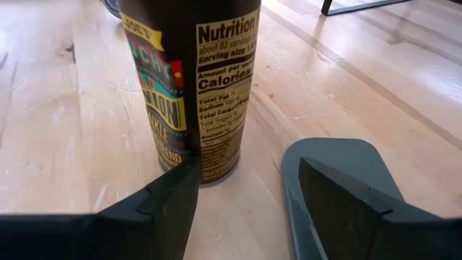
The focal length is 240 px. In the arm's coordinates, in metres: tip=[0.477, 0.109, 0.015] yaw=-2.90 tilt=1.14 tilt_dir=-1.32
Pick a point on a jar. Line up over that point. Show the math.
Jar: at (191, 87)
Going straight down, the gripper lands at: (250, 195)
Gap right in the picture ≈ -0.024 m
Gap up in the picture ≈ 0.004 m
Picture right, in the arm's axes = (cos(yaw), sin(yaw)) = (cos(-2.90), sin(-2.90)) = (-0.971, -0.239)
Picture up, in the arm's axes = (-sin(yaw), cos(yaw)) = (0.239, -0.971)
Move = gap right · picture right + gap up · picture up = -0.024 · (-0.971, -0.239) + 0.004 · (0.239, -0.971) = (0.024, 0.002) m
Target = tip + move = (0.477, 0.109) + (0.024, 0.002) = (0.501, 0.111) m
Distance to move = √(0.024² + 0.002²) = 0.024 m
Lined up before moving (within 0.02 m)? 0.024 ≥ 0.02, so no
